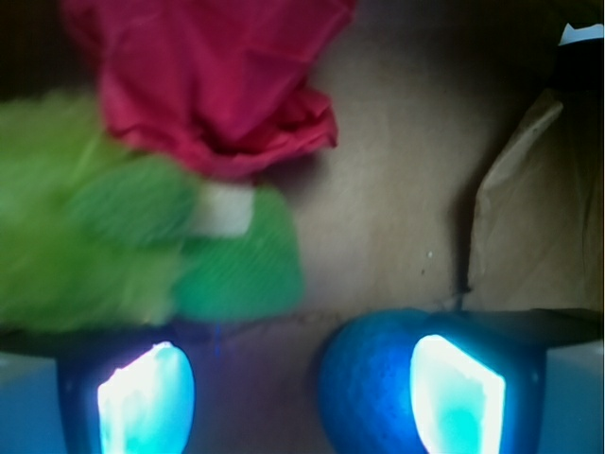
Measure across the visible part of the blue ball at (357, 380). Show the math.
Physical span ≈ 2.4 cm
Edge pixels: (319, 380), (408, 382)
Span in pixels = √((408 - 319)² + (382 - 380)²) = 89 px
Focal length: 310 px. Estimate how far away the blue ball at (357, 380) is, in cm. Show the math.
Distance = focal length × physical span / span in pixels = 310 × 2.4 / 89 = 8.4 cm
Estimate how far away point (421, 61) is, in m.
0.092
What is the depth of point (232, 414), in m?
0.085
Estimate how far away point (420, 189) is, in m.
0.094
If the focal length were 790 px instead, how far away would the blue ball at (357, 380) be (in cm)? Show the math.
Distance = focal length × physical span / span in pixels = 790 × 2.4 / 89 = 21.3 cm
